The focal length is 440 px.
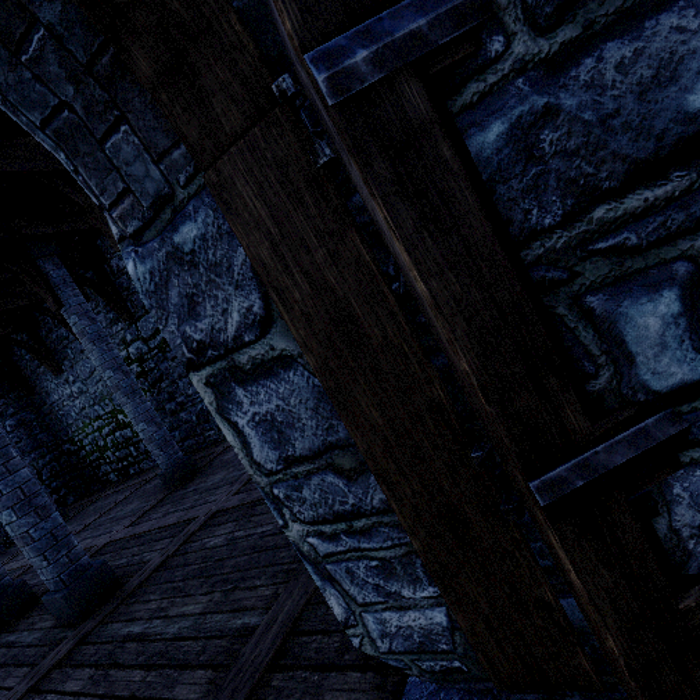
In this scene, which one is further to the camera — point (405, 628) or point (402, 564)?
point (405, 628)

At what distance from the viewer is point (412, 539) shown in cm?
166

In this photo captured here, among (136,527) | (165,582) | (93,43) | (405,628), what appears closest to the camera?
(93,43)

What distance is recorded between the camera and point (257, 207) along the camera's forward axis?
1.45 metres

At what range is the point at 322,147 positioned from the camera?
1.23m

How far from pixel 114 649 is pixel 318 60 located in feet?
16.0

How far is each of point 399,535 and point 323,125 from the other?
1.44m

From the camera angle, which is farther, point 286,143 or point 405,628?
point 405,628

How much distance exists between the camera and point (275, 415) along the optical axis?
1.77 meters

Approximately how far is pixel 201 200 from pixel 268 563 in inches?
134

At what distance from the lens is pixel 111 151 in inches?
63.8

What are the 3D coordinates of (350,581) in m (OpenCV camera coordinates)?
(0.00, 0.99, 1.92)

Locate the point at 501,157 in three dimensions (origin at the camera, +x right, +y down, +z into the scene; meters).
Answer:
(0.38, -0.49, 1.10)

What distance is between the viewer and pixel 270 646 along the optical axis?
283 centimetres

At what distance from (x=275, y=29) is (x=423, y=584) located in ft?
6.36

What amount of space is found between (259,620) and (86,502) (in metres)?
13.3

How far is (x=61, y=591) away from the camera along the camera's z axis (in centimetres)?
508

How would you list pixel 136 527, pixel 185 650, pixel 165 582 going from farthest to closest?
pixel 136 527 → pixel 165 582 → pixel 185 650

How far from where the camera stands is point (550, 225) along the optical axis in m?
1.10

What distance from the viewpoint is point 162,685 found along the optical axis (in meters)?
3.13

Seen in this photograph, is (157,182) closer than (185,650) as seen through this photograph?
Yes

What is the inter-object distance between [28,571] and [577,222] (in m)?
11.5

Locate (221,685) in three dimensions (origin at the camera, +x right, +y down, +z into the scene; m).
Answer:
(-0.77, 2.02, 2.75)
